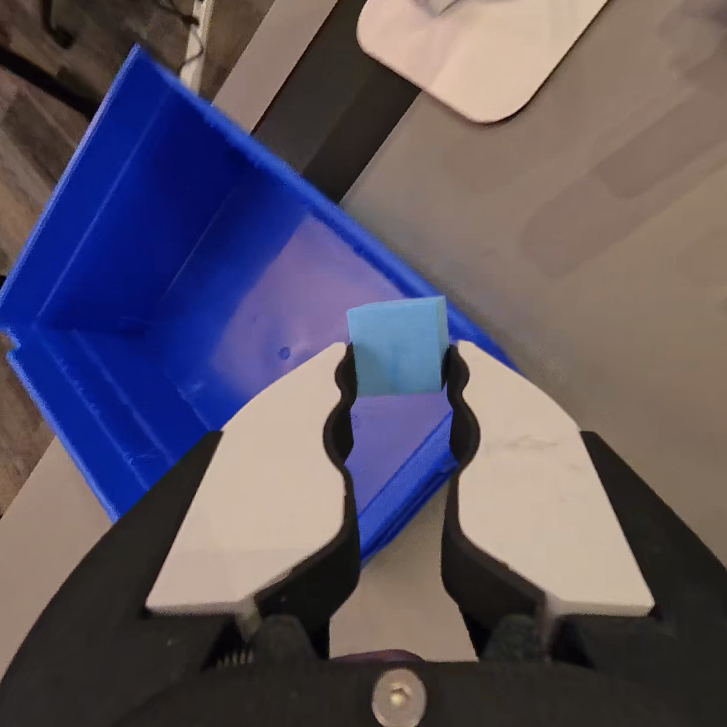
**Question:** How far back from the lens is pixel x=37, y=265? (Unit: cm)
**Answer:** approximately 33.2 cm

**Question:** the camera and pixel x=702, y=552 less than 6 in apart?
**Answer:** yes

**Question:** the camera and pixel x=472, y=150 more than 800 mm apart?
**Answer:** no

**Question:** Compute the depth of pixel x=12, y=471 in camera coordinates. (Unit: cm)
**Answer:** approximately 178.8 cm

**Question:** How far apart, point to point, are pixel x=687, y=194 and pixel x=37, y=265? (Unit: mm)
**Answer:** approximately 422 mm

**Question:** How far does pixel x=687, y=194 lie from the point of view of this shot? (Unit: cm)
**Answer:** approximately 25.8 cm

